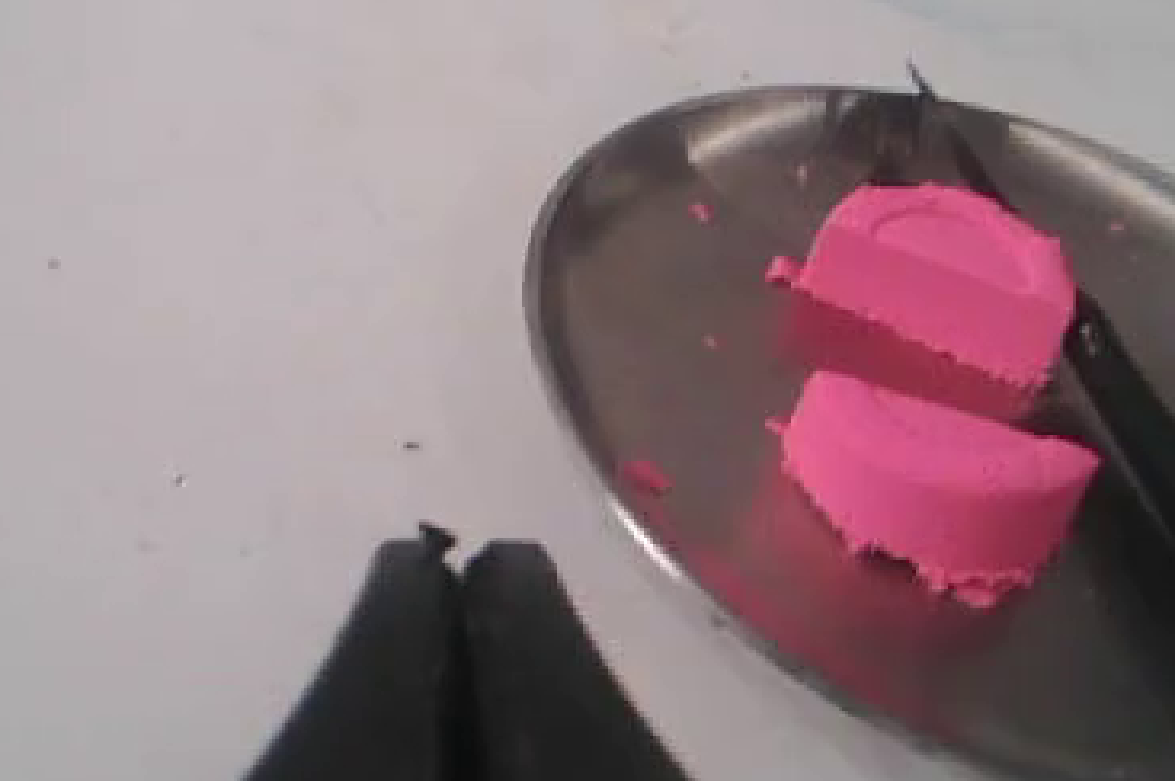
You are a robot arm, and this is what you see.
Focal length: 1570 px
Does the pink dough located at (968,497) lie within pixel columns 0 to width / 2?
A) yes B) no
B) no
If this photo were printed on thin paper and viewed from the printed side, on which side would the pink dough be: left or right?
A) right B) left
A) right
